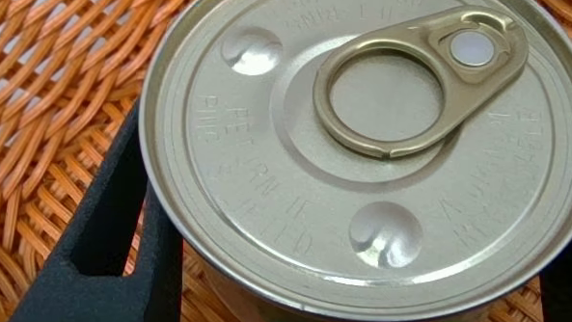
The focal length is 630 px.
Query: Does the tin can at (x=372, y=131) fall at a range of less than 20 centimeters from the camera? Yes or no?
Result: yes
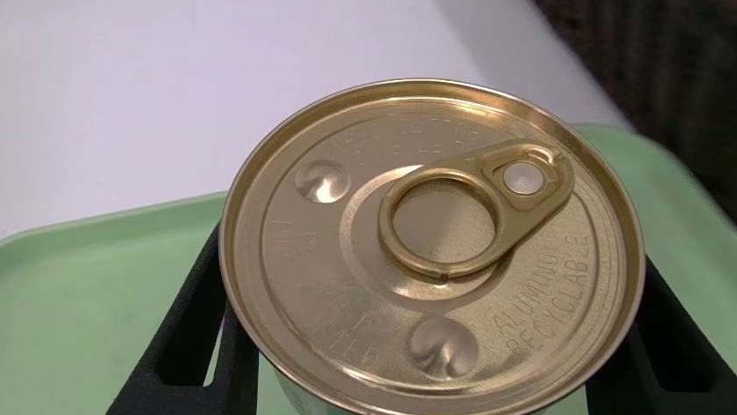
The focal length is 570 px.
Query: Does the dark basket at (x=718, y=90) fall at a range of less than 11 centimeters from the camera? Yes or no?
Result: no
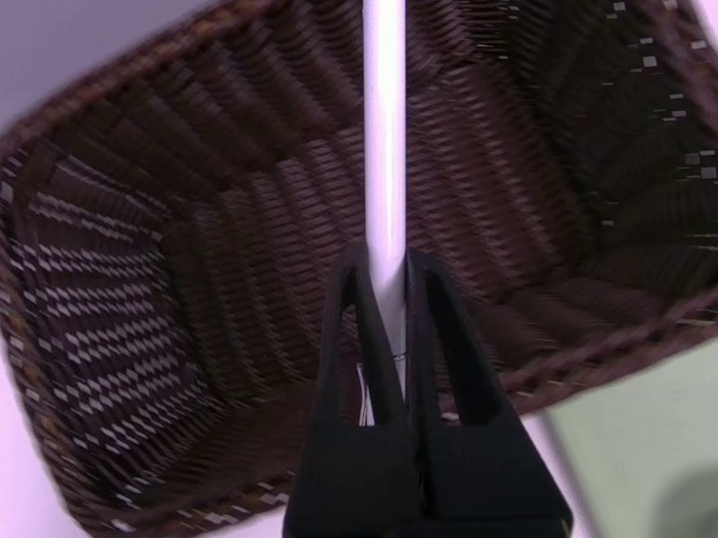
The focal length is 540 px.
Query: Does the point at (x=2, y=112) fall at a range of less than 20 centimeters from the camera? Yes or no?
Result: no
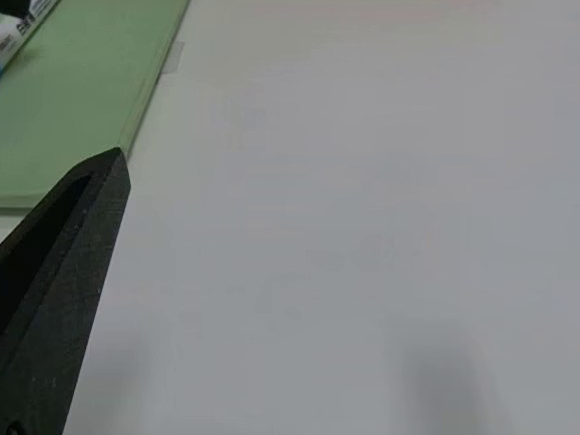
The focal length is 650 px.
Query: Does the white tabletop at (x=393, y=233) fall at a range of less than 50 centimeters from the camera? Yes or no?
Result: yes
